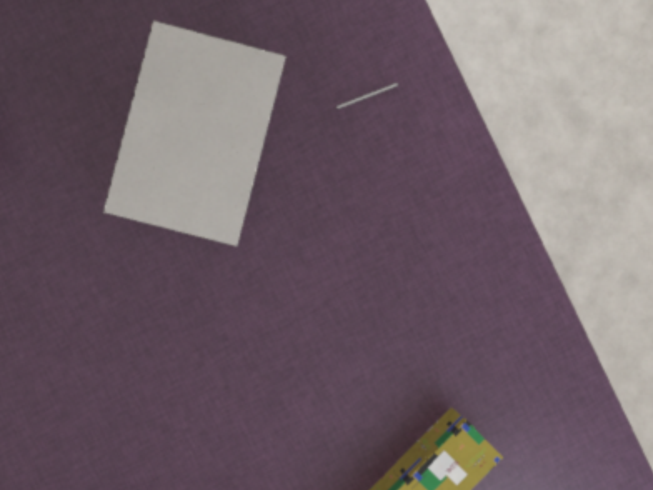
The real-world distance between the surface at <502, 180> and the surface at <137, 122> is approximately 34.7 centimetres.
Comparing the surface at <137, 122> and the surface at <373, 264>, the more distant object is the surface at <373, 264>.
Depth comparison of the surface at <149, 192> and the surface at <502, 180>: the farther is the surface at <502, 180>.
